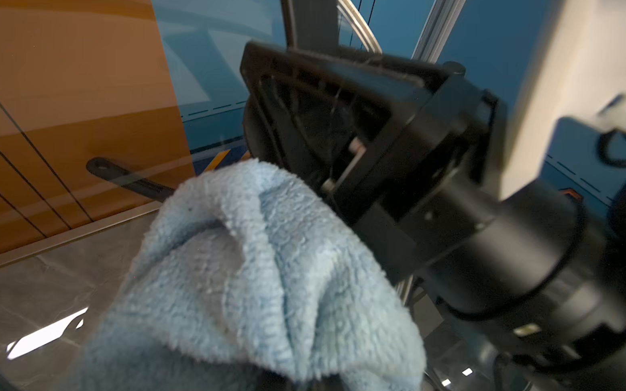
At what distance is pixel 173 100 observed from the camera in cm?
43.0

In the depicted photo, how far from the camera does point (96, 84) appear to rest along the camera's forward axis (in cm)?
35.5

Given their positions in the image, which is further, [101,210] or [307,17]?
[101,210]

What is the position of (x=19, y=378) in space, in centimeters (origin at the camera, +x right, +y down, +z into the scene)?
(-38.6, 22.5, 34.8)

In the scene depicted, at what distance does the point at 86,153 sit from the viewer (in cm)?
41.2

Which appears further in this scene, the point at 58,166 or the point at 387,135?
the point at 58,166

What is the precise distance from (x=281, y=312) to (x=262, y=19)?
1.520 ft

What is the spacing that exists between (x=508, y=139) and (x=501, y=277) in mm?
40

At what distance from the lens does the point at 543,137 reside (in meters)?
0.062

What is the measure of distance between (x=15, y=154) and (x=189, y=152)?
239mm

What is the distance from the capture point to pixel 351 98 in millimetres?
82

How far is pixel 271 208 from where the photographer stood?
0.078m

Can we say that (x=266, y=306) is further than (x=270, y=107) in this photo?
No

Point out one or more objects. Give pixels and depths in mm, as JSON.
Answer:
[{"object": "cloth", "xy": [257, 280], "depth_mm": 67}]

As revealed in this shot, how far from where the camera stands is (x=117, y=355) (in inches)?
2.80

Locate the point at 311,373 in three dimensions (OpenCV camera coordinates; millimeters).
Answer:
(-1, 40, 68)

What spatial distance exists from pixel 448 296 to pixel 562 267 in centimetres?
3.3

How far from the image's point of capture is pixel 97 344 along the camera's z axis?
0.070m
